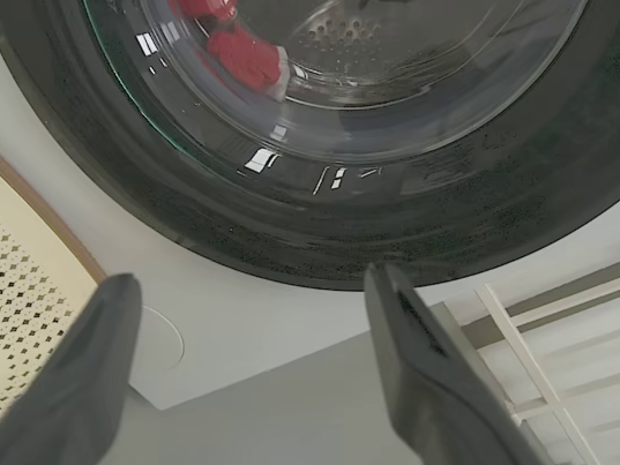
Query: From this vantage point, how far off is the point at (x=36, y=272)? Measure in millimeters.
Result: 459mm
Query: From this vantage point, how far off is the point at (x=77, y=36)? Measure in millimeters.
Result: 333mm
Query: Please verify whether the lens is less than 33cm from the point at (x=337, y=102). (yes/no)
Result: no
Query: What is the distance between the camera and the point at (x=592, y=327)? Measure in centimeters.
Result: 153cm
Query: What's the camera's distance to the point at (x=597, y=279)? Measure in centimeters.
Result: 145cm
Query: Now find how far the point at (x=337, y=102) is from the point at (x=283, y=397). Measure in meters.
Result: 0.57m
